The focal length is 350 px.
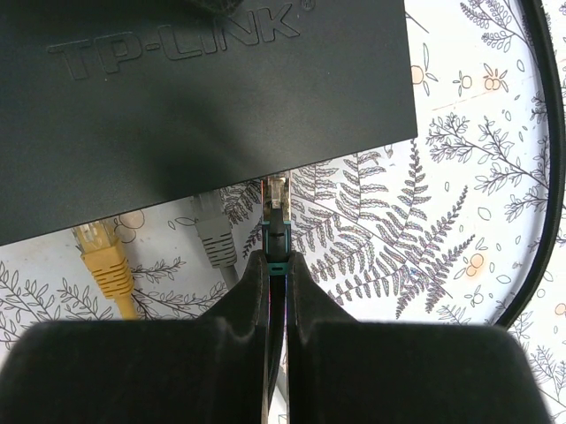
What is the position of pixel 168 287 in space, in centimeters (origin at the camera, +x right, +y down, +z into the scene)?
(-5.1, 3.2, 15.5)

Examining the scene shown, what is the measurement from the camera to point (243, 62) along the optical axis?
0.113m

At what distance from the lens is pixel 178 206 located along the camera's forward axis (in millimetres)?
147

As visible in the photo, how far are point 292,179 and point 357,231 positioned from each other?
43mm

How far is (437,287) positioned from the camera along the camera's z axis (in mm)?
189

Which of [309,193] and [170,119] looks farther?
[309,193]

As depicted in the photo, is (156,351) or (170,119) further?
(170,119)

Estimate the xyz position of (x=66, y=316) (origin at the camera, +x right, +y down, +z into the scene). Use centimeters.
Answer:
(-9.3, 4.3, 14.8)

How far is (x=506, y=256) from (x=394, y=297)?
0.071 metres

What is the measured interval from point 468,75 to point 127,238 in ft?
0.562

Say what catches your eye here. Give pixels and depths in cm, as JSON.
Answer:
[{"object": "plug", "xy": [278, 208], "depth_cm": 13.5}, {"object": "switch", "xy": [203, 97], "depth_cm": 11.3}]

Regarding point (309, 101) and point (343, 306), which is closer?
point (309, 101)

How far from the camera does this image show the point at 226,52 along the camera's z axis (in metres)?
0.111

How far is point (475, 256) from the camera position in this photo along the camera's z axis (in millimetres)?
190

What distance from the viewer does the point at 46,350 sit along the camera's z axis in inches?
1.30

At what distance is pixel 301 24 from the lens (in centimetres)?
11.3

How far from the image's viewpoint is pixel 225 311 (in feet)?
0.275

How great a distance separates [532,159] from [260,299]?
0.568 feet
